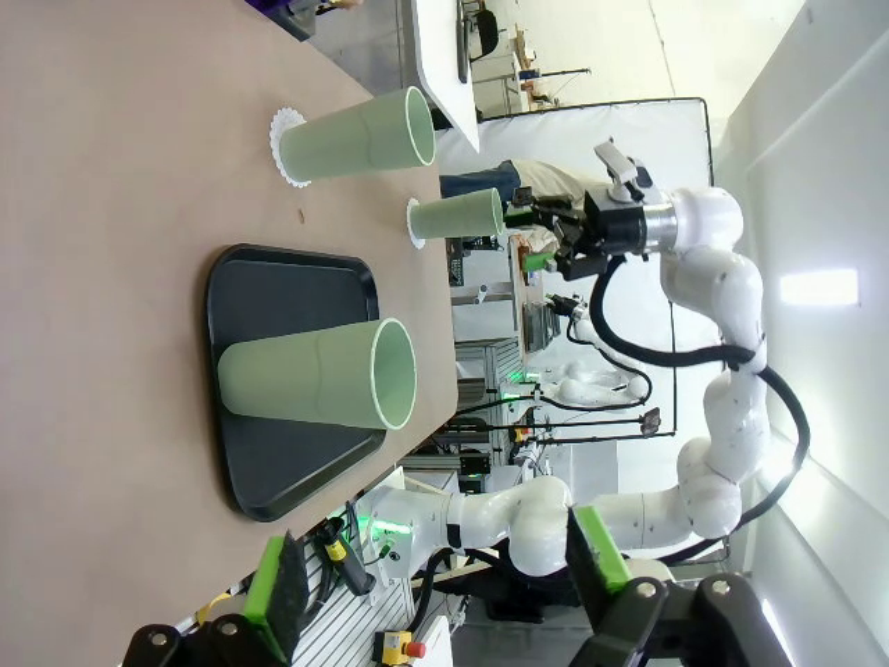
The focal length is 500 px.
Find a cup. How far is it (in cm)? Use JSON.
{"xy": [350, 375], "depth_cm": 35.3}
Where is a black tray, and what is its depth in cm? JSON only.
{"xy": [267, 292], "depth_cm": 49.4}
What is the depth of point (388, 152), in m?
0.484
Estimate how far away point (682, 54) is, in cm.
320.2
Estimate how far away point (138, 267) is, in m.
0.327
